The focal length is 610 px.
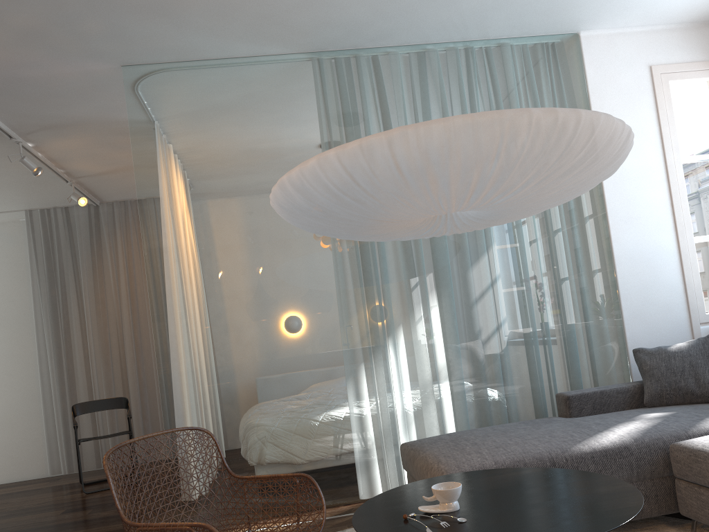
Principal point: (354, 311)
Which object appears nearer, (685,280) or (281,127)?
(281,127)

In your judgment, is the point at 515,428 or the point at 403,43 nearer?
the point at 515,428

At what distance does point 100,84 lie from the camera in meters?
3.80

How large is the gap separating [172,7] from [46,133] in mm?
1908

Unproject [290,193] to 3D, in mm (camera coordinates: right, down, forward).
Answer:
(-236, -437, 2260)

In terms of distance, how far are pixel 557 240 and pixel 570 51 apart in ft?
4.05

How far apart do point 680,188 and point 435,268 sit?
1712mm

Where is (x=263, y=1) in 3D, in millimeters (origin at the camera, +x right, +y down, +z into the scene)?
(-466, -1589, 3137)

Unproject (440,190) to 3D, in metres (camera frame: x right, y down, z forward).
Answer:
(0.29, -0.41, 2.09)

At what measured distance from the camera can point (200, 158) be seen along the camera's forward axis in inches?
142

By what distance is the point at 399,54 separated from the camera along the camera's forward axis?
3.80 metres

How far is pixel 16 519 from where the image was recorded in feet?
15.3

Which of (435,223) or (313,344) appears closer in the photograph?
(435,223)

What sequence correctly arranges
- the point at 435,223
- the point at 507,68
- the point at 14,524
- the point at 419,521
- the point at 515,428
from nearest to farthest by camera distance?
the point at 419,521 < the point at 435,223 < the point at 515,428 < the point at 507,68 < the point at 14,524

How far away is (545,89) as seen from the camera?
3.90 metres

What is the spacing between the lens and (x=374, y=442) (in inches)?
143

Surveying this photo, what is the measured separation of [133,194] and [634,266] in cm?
477

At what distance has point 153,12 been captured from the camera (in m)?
3.11

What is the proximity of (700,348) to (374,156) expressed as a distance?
2420 millimetres

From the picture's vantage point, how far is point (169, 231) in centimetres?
357

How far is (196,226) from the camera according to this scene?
3591 millimetres

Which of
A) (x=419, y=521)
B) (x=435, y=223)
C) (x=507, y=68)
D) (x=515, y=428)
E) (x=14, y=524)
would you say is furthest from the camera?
(x=14, y=524)

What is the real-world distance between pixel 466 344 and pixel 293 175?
1.94 m
